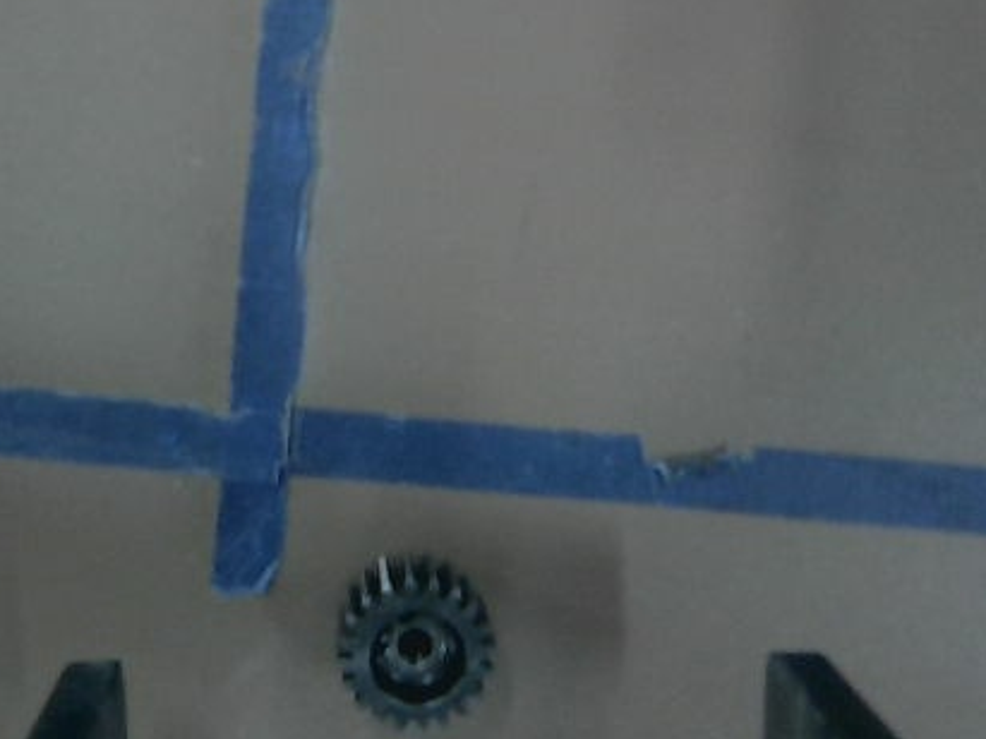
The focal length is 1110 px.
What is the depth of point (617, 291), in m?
0.160
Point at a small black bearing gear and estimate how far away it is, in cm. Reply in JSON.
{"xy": [418, 641], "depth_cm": 16.1}
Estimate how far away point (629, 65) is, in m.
0.157
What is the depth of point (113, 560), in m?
0.161
